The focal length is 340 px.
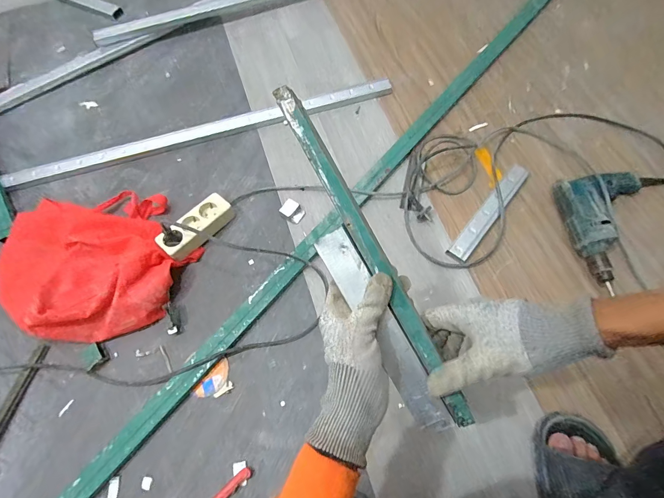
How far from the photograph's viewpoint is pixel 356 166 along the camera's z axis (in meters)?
0.794

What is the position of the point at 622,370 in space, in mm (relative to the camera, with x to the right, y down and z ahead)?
(494, 207, 580)

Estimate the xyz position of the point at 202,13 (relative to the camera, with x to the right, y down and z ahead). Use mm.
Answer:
(-387, -701, 1016)

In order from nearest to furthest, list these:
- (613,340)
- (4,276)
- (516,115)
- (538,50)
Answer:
1. (613,340)
2. (4,276)
3. (516,115)
4. (538,50)

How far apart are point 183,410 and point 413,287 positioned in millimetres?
471

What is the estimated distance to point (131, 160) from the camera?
32.11 inches

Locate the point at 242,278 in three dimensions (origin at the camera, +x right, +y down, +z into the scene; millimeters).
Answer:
(-179, 60, 684)

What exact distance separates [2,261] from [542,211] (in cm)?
105.9

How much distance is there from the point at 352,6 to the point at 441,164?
603 mm

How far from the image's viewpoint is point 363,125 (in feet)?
2.729

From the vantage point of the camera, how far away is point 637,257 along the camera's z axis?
666 millimetres

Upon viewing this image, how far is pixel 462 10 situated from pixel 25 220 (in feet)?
3.999

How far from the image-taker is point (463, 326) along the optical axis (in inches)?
13.30

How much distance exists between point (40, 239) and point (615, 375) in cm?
106.1

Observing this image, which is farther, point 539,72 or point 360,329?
point 539,72

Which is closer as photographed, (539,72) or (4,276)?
(4,276)

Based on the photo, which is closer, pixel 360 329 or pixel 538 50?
pixel 360 329

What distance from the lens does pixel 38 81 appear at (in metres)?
0.935

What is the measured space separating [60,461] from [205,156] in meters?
0.648

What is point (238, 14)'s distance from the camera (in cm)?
101.4

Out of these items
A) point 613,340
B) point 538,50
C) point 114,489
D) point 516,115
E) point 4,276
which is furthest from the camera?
point 538,50

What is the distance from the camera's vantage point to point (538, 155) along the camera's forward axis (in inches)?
30.10

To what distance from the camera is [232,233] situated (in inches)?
28.22
